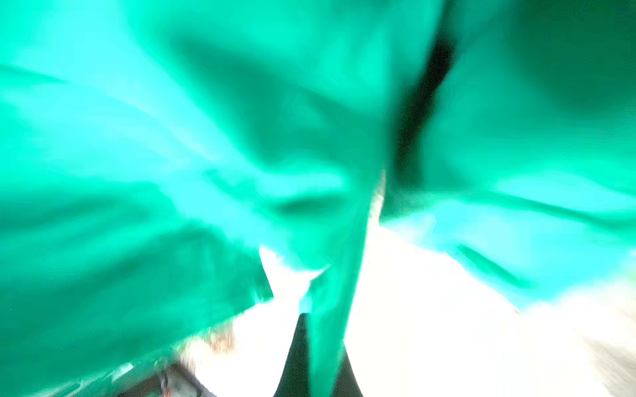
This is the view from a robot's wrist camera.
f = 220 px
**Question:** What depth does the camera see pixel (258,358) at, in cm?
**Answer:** Around 31.9cm

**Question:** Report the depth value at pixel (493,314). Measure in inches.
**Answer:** Around 7.7in

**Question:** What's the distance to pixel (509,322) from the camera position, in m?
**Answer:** Around 0.192m

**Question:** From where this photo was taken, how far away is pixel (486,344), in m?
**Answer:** Around 0.200m

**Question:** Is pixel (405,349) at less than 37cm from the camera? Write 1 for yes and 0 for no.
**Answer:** 1

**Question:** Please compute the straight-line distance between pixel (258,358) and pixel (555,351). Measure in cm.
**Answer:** Around 32.6cm

